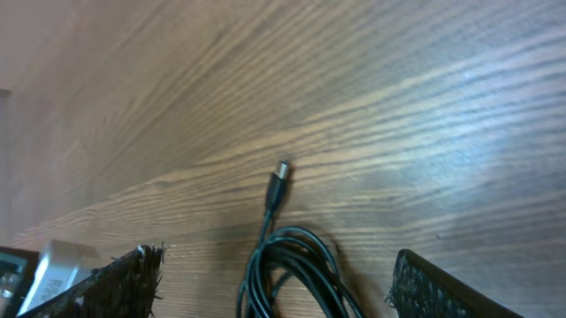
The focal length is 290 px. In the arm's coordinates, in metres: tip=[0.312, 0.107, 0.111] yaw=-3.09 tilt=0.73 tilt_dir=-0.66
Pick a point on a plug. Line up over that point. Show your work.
Plug: pixel (280, 172)
Spot straight below the gripper: (382, 212)
Offset right in the image ≈ -0.084 m
Offset up in the image ≈ 0.026 m
Image right, in the arm's axes = (cos(yaw), sin(yaw)) = (cos(-3.09), sin(-3.09)) = (-0.999, -0.052)
Image up, in the arm's axes = (-sin(yaw), cos(yaw)) = (0.052, -0.999)
Move = offset right × image right + offset up × image up = -0.084 × (-0.999, -0.052) + 0.026 × (0.052, -0.999) = (0.085, -0.022) m
New position = tip + move = (0.312, 0.107) + (0.085, -0.022) = (0.397, 0.085) m
Length of the move = √(0.085² + (-0.022)²) = 0.088 m
Lined up to begin with (within 0.02 m)? 0.088 ≥ 0.02, so no
